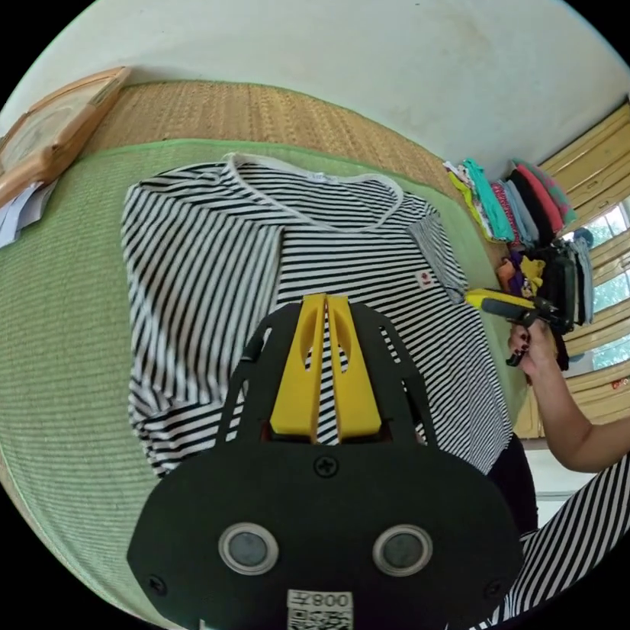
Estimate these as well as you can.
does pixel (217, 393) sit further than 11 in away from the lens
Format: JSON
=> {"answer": false}
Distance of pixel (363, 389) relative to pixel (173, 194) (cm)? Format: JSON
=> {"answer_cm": 26.1}
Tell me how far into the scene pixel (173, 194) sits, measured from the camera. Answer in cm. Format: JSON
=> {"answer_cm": 18.5}
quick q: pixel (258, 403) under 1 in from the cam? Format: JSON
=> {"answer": false}
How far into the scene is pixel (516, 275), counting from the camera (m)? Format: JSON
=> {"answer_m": 0.465}
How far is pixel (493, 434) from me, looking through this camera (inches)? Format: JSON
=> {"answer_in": 12.2}
